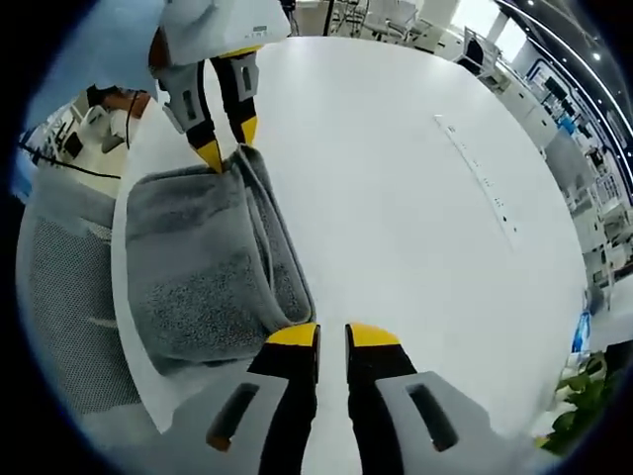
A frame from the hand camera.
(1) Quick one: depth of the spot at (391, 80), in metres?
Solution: approx. 0.345 m
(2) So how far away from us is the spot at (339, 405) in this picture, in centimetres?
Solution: approx. 14.6 cm
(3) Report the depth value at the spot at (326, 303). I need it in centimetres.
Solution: approx. 18.1 cm
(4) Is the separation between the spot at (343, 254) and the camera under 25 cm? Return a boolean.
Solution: true
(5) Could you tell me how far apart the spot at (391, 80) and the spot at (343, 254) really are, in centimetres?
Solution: approx. 39.2 cm
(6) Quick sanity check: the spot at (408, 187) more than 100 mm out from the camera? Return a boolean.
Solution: true
